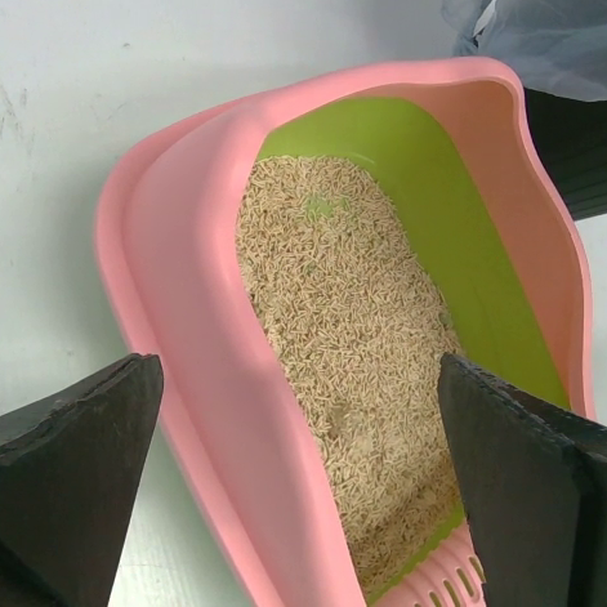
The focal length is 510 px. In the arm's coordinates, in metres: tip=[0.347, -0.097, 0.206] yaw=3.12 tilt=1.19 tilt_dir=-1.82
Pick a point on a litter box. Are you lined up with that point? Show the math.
Litter box: pixel (437, 129)
Spot straight below the gripper: (212, 383)
Error right in the picture ~ 0.163 m
Error up in the picture ~ 0.188 m
Picture right, in the arm's axes = (cos(yaw), sin(yaw)) = (cos(3.12), sin(3.12)) = (-1.000, 0.022)
Picture up, in the arm's axes = (-sin(yaw), cos(yaw)) = (-0.022, -1.000)
Move = error right * picture right + error up * picture up = 0.163 * (-1.000, 0.022) + 0.188 * (-0.022, -1.000) = (-0.167, -0.184) m
Goal = tip + move = (0.347, -0.097) + (-0.167, -0.184) = (0.180, -0.281) m
Distance to move = sqrt((-0.167)**2 + (-0.184)**2) = 0.248 m
Lined up (within 0.02 m)? 0.248 >= 0.02, so no
